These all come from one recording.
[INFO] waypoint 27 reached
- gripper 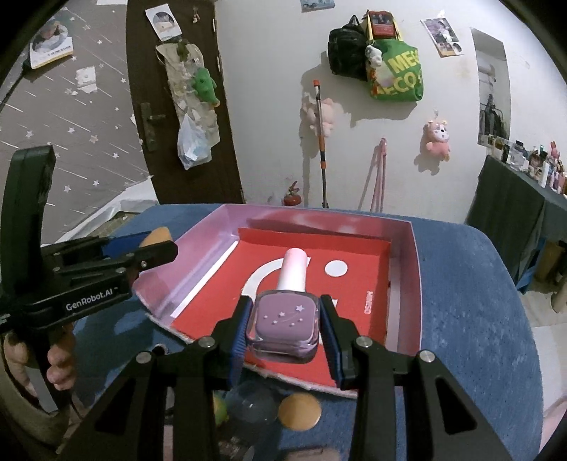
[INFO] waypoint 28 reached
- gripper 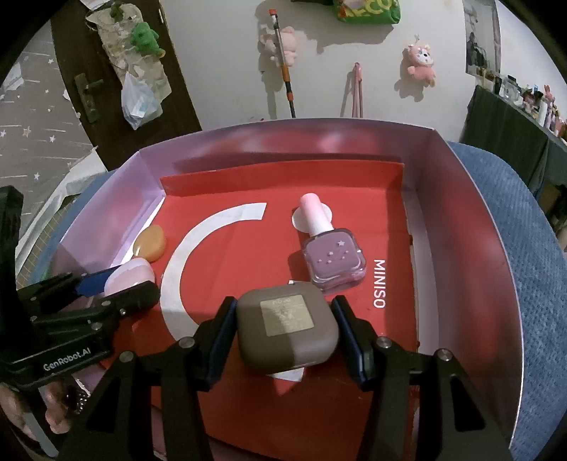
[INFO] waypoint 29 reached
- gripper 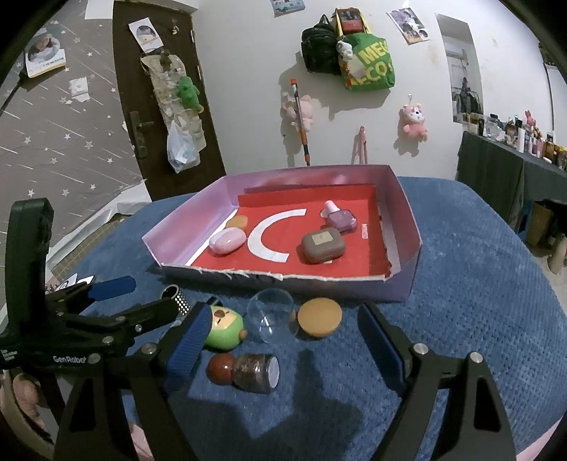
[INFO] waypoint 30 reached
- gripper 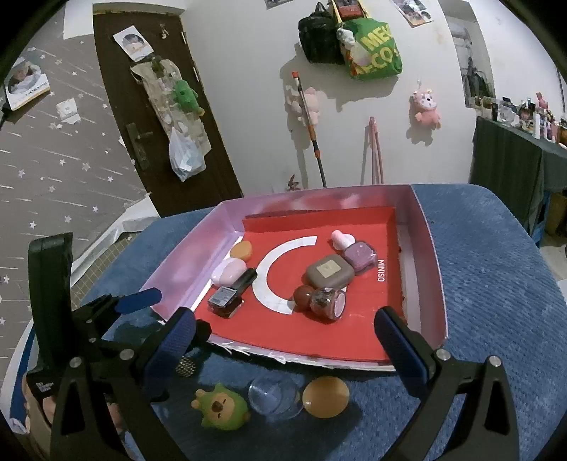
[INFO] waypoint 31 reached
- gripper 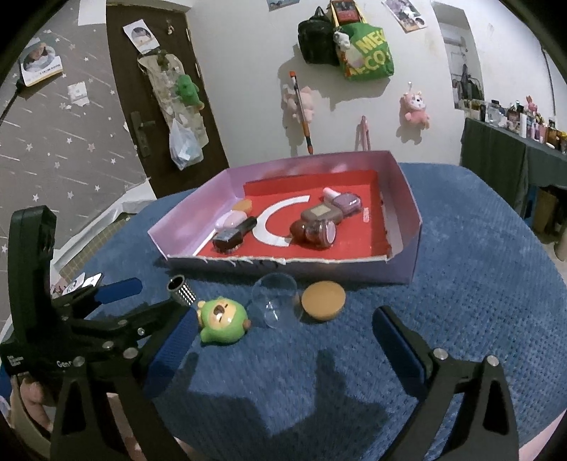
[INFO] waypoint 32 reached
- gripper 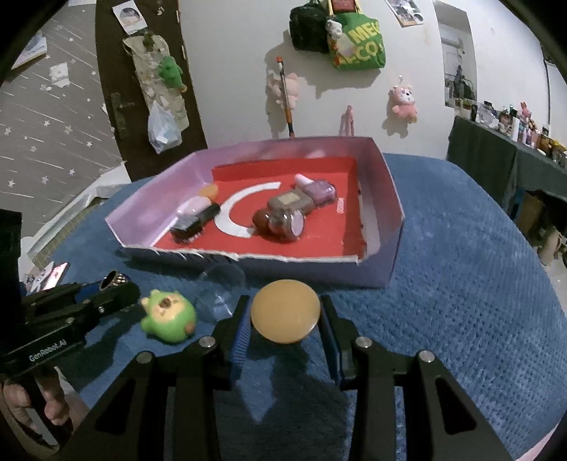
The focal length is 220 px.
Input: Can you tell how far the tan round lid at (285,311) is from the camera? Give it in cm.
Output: around 10.9 centimetres
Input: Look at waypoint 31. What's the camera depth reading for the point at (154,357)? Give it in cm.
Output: around 6.3 centimetres
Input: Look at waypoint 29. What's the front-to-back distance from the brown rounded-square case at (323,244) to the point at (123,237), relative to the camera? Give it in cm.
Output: around 21.7 centimetres
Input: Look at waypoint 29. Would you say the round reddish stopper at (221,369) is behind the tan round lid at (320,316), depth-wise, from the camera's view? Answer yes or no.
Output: no
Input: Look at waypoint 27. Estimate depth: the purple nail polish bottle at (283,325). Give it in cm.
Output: around 9.8 centimetres
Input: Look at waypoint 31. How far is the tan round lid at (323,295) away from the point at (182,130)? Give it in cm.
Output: around 123.8 centimetres
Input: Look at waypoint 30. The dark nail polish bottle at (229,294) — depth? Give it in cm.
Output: around 25.3 centimetres
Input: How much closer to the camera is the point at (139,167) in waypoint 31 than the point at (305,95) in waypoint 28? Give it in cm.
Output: 24.8 centimetres
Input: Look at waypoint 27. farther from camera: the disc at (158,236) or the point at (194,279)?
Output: the point at (194,279)
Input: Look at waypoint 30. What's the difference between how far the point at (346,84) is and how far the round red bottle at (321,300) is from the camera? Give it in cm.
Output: around 80.3 centimetres
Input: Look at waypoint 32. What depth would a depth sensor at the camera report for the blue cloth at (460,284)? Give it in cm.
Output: around 14.6 centimetres
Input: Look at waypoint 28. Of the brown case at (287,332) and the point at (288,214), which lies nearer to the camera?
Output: the brown case at (287,332)
